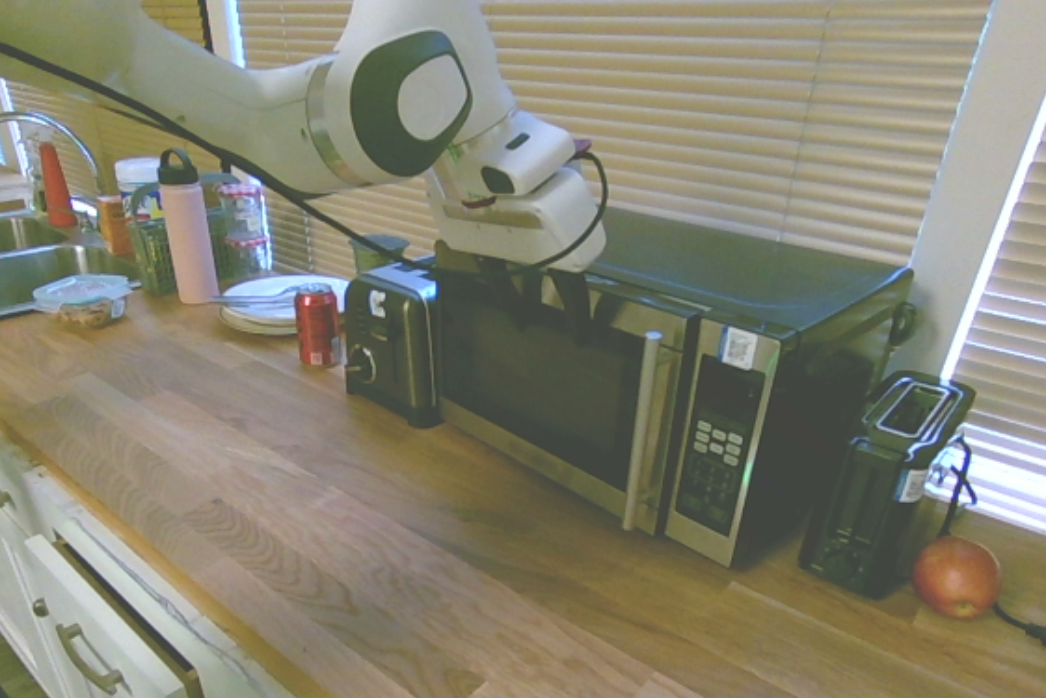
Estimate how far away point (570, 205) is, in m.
0.565
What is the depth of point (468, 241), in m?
0.704
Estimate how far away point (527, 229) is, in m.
0.613
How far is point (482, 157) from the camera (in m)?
0.567
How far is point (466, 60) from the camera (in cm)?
53.3
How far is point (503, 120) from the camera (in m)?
0.568
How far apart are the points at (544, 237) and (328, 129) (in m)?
0.194
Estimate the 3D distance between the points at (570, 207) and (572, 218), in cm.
0.8
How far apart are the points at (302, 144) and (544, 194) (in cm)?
18.2
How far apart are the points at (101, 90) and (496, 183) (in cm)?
27.8
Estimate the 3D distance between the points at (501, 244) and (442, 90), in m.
0.178
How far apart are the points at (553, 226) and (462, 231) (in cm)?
15.1
